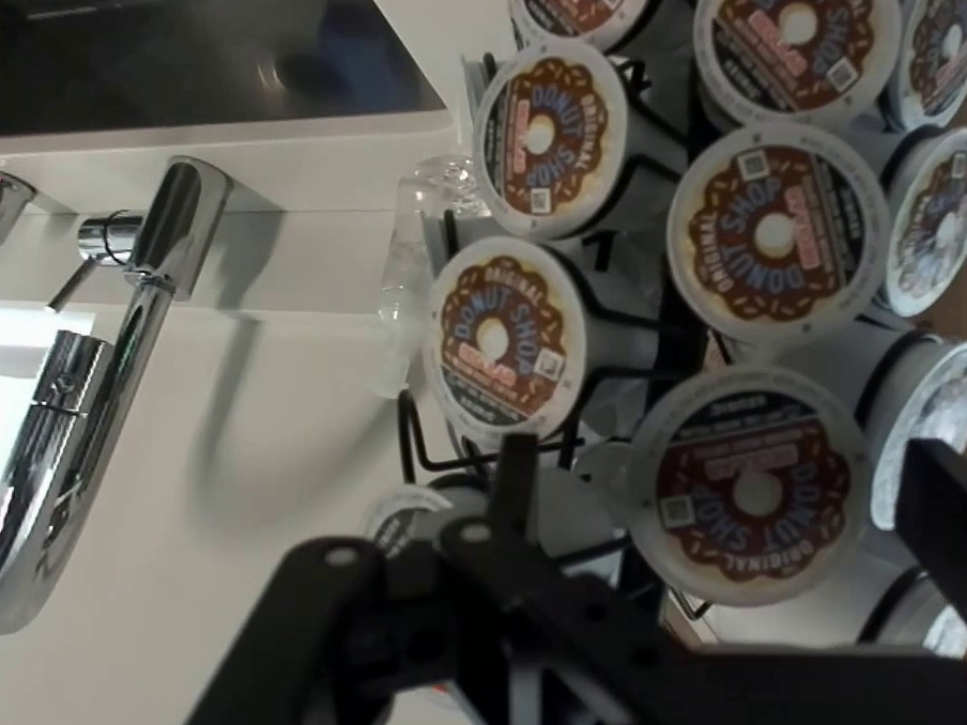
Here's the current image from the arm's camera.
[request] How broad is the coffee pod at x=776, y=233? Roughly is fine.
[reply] Roughly 51 mm.
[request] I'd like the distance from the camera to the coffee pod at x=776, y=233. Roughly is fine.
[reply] Roughly 178 mm.
